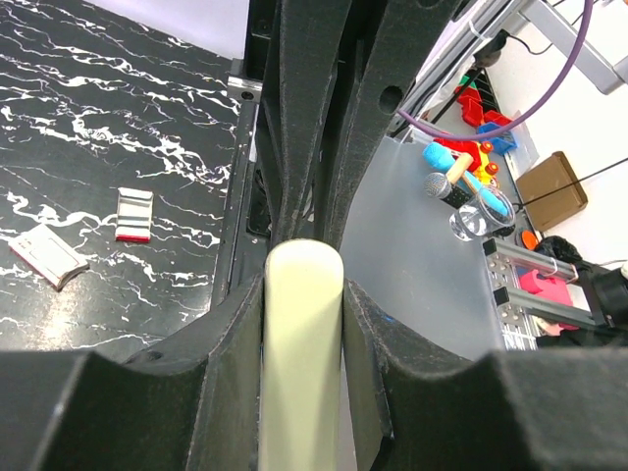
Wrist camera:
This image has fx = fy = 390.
Operator: How far does the bar at x=302, y=335 lie from the point of view of this shot? Tell me briefly.
Robot: The bar at x=302, y=335 sits about 13.3 centimeters away.
Operator: Can you estimate how far the bar at x=302, y=335 is from the point at x=158, y=263? Tell me briefly.
Robot: Straight line: 38.1 centimeters.
Operator: Work out how far the point at x=220, y=41 is from the camera's viewpoint. Tell me briefly.
Robot: 69.3 centimeters or so.
Operator: Give me the range from the camera to the point at x=582, y=167. Tell me briefly.
Robot: Roughly 216.9 centimeters from the viewpoint.
Operator: The point at x=604, y=177 — depth? Tell me briefly.
Robot: Close to 204.4 centimeters.
